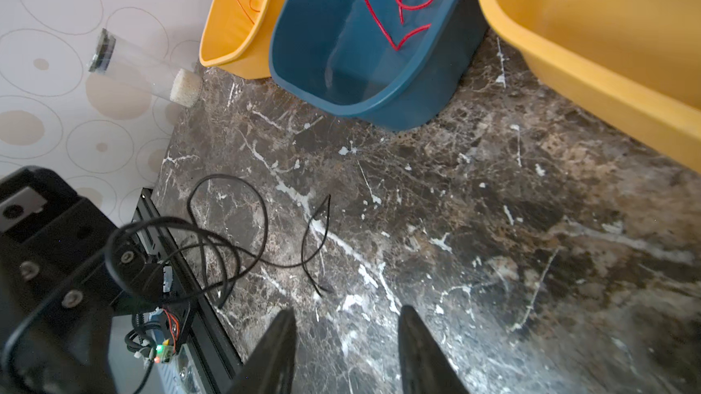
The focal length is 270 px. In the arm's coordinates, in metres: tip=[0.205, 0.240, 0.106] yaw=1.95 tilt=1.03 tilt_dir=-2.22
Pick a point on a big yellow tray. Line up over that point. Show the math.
Big yellow tray: pixel (621, 28)
Where the gripper would land: (446, 301)
Gap right in the picture ~ 0.107 m
Gap up in the picture ~ 0.121 m
Picture right, in the arm's axes = (cos(yaw), sin(yaw)) = (cos(1.95), sin(1.95)) = (-0.370, 0.929)
Picture up, in the arm's axes = (-sin(yaw), cos(yaw)) = (-0.929, -0.370)
Move = gap right * picture right + gap up * picture up = 0.107 * (-0.370, 0.929) + 0.121 * (-0.929, -0.370) = (-0.152, 0.055) m
Target = tip + move = (0.205, 0.240) + (-0.152, 0.055) = (0.053, 0.295) m
Length of the move = sqrt((-0.152)**2 + 0.055**2) = 0.162 m
Lined up before moving (within 0.02 m)? 0.162 >= 0.02, so no
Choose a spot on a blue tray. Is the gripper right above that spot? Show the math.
Blue tray: pixel (334, 60)
Where the gripper would land: (446, 301)
Gap right in the picture ~ -0.079 m
Gap up in the picture ~ 0.198 m
Picture right, in the arm's axes = (cos(yaw), sin(yaw)) = (cos(1.95), sin(1.95)) = (-0.370, 0.929)
Picture up, in the arm's axes = (-sin(yaw), cos(yaw)) = (-0.929, -0.370)
Move = gap right * picture right + gap up * picture up = -0.079 * (-0.370, 0.929) + 0.198 * (-0.929, -0.370) = (-0.155, -0.147) m
Target = tip + move = (0.205, 0.240) + (-0.155, -0.147) = (0.050, 0.093) m
Length of the move = sqrt((-0.155)**2 + (-0.147)**2) = 0.214 m
Lined up (within 0.02 m)? 0.214 >= 0.02, so no
